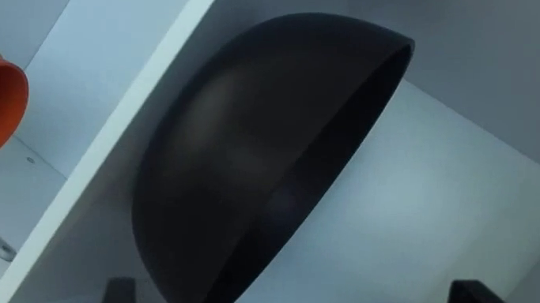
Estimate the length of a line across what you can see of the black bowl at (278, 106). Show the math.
True size ≈ 13.8 cm
Edge pixels: (151, 275), (348, 17)
Size in pixels = sqrt((348 - 151)^2 + (275 - 17)^2) = 325 px
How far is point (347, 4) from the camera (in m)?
0.374
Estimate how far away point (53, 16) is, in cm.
54.1
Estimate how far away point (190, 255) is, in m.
0.238
